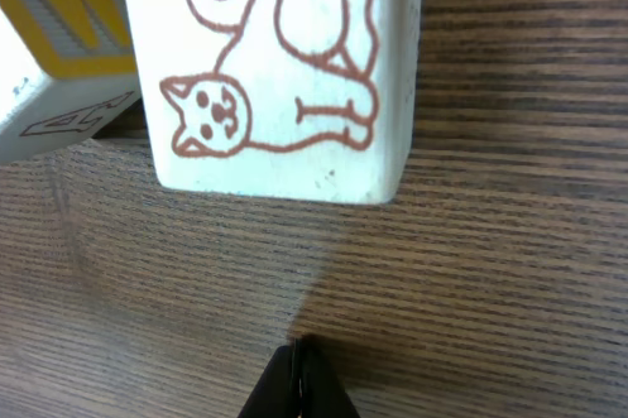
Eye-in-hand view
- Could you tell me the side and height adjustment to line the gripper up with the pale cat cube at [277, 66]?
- left by 0.2cm and up by 6.7cm
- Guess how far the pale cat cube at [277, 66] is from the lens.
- 4.3cm
